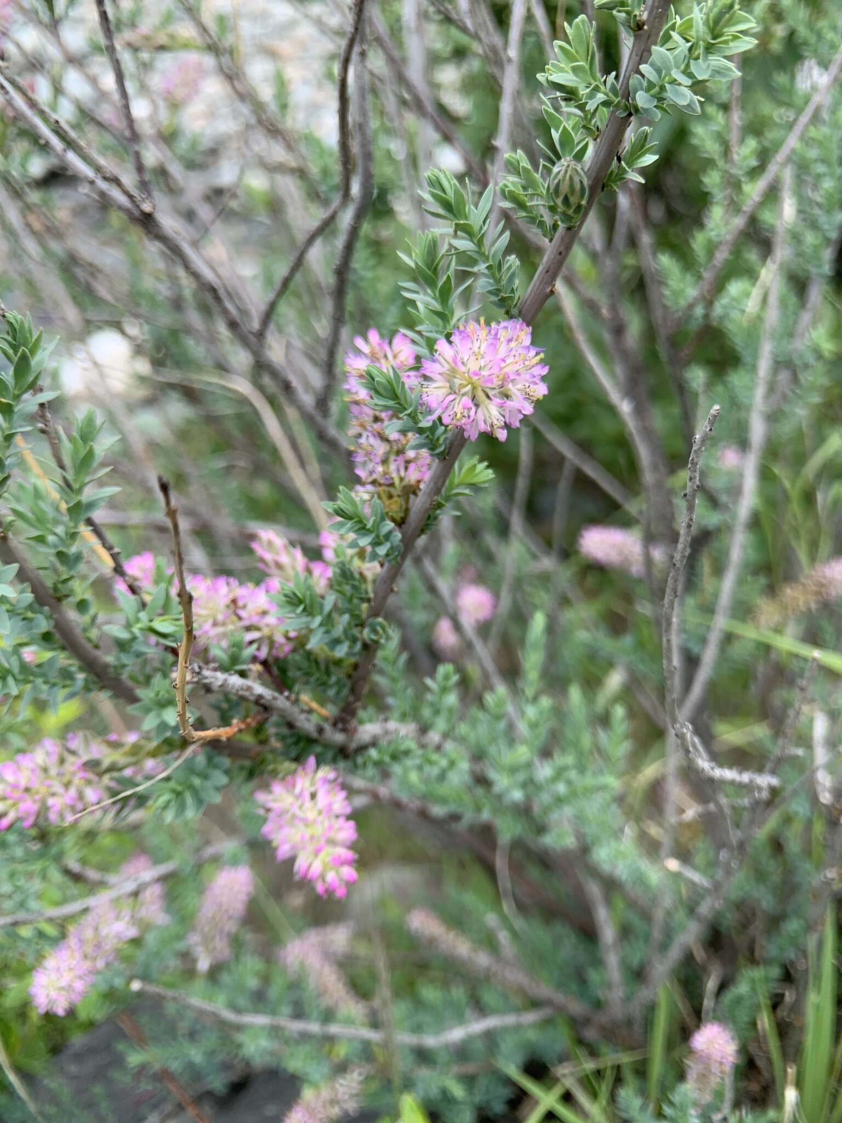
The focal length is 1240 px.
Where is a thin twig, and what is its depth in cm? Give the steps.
Location: (746, 470)
Endpoints: (688, 716), (841, 52)
Size in pixels = sqrt((841 - 688)^2 + (716 - 52)^2) = 681 px
Actual size: about 20.8 cm
Distance = focal length * actual size / size in pixels = 1240 * 20.8 / 681 = 37.9 cm
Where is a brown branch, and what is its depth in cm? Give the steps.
Location: (352, 1030)
Endpoints: (129, 986), (557, 1013)
Size in pixels = sqrt((557 - 129)^2 + (1013 - 986)^2) = 429 px
Actual size: about 12.3 cm
Distance = focal length * actual size / size in pixels = 1240 * 12.3 / 429 = 35.6 cm
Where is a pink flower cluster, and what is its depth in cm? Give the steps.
Location: (243, 597)
Endpoints: (146, 591), (325, 591)
Size in pixels = 325 - 146 = 179 px
Actual size: about 4.0 cm
Distance = focal length * actual size / size in pixels = 1240 * 4.0 / 179 = 27.7 cm
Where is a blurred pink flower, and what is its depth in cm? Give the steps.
Location: (95, 945)
Endpoints: (35, 1008), (151, 860)
Size in pixels = sqrt((151 - 35)^2 + (1008 - 860)^2) = 188 px
Actual size: about 5.0 cm
Distance = focal length * actual size / size in pixels = 1240 * 5.0 / 188 = 33.0 cm
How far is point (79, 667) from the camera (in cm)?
26.9
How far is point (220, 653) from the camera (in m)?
0.263
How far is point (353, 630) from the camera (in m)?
0.269
